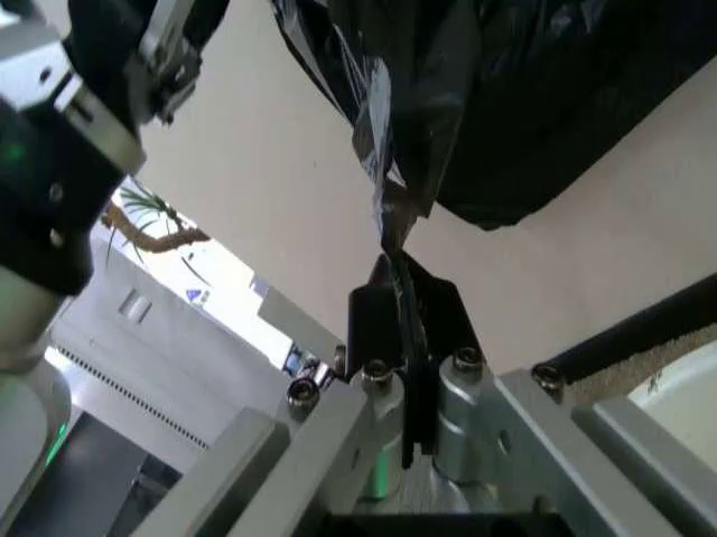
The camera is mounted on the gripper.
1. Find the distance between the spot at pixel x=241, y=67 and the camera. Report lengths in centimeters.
47.6 cm
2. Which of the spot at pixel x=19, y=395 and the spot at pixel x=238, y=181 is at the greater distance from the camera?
The spot at pixel x=238, y=181
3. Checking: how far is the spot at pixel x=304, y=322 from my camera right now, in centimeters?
108.4 cm
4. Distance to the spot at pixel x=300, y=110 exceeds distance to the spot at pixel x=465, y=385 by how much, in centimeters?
39.2 cm
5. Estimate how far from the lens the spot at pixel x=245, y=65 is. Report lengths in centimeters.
47.2 cm
